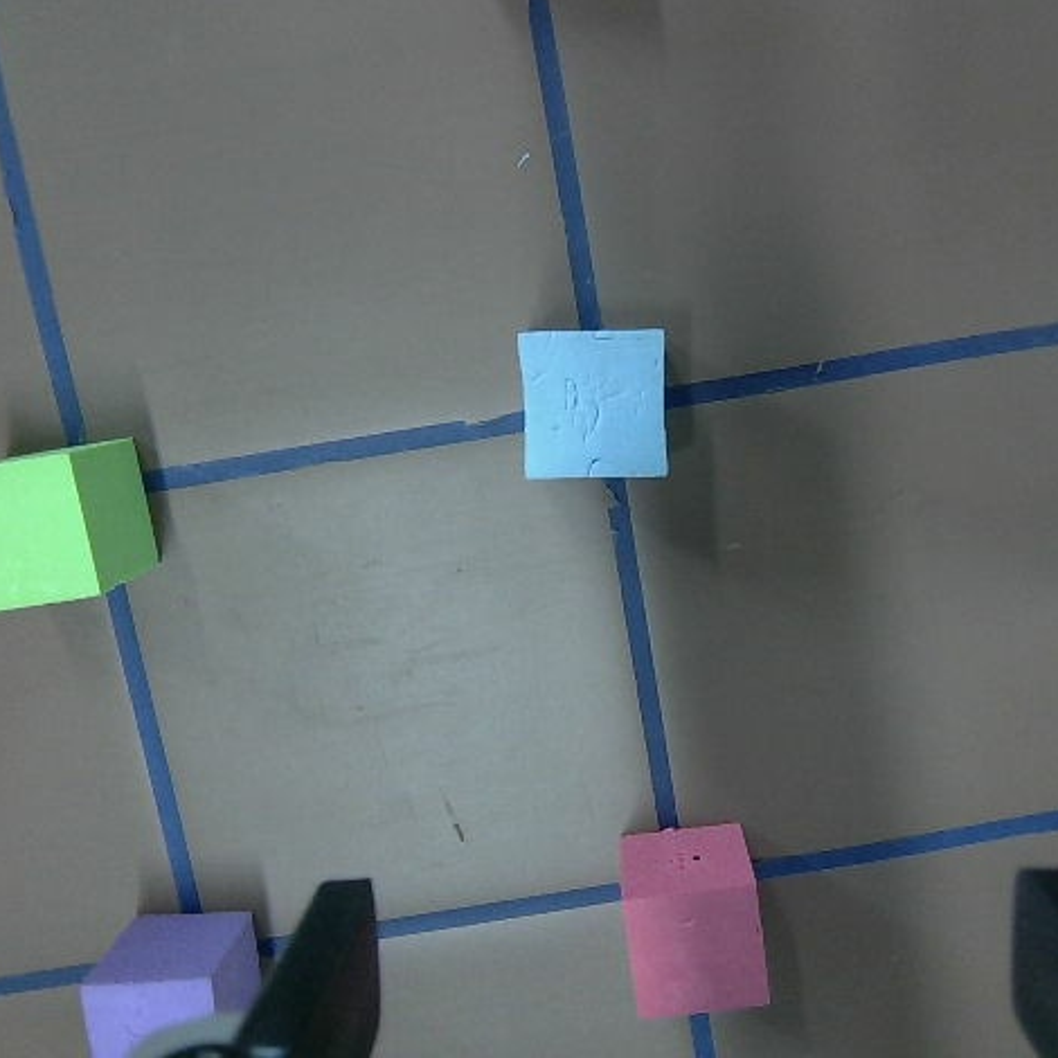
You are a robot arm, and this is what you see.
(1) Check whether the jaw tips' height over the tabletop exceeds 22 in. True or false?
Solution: false
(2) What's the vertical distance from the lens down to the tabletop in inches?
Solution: 19.0 in
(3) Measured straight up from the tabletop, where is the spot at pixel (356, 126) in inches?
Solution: 0.0 in
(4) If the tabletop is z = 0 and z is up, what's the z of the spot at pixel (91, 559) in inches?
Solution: 2.4 in
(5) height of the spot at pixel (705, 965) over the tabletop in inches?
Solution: 2.3 in
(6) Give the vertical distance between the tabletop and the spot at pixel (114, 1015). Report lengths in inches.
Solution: 2.3 in
